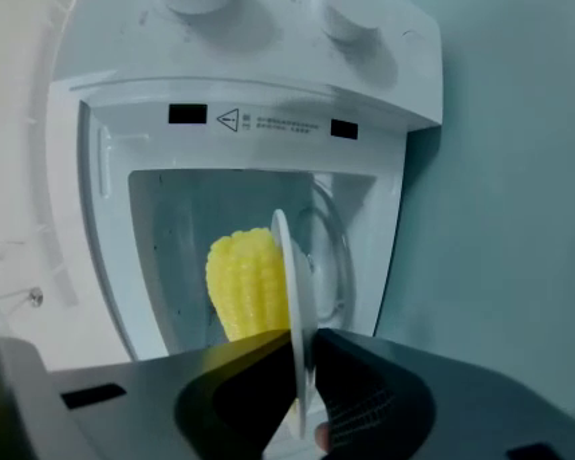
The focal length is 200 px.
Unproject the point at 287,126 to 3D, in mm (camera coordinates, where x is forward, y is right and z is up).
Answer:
(120, -1, 65)

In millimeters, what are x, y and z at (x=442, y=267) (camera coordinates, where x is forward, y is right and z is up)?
(139, 129, -32)

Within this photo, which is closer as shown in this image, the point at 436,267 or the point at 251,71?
the point at 251,71

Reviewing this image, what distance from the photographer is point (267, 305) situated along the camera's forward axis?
0.10 m

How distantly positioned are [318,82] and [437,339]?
223 millimetres

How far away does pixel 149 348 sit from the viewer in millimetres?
134

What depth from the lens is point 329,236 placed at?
245 millimetres

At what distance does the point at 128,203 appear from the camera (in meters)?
0.11

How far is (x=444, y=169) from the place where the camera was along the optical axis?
132mm

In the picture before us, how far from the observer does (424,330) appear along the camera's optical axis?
0.16 m

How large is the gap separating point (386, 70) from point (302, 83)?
0.180ft

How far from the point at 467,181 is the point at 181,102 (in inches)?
7.73

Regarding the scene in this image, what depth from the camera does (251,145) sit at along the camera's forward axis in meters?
0.12

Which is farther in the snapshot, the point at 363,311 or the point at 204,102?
the point at 363,311

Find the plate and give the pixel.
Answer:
(290, 283)

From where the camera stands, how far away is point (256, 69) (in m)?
0.09

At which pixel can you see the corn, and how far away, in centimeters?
[247, 283], 10.3 centimeters

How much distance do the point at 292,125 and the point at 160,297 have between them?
157 mm

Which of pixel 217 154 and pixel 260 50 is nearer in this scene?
pixel 260 50
